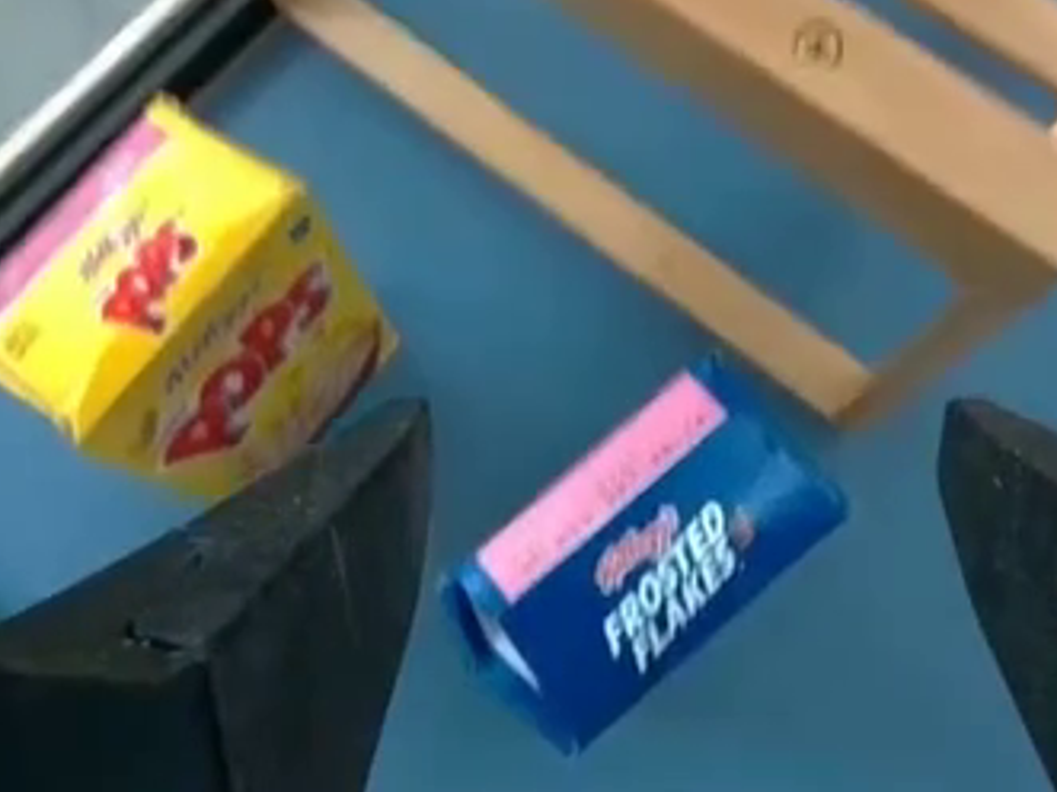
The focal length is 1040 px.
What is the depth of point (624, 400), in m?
0.324
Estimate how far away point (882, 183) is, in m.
0.175
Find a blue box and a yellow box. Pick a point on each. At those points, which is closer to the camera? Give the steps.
Blue box: at (637, 557), depth ≈ 19.0 cm
Yellow box: at (174, 317), depth ≈ 21.2 cm
Comparison: 19.0 < 21.2
Answer: blue box
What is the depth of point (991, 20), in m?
0.173
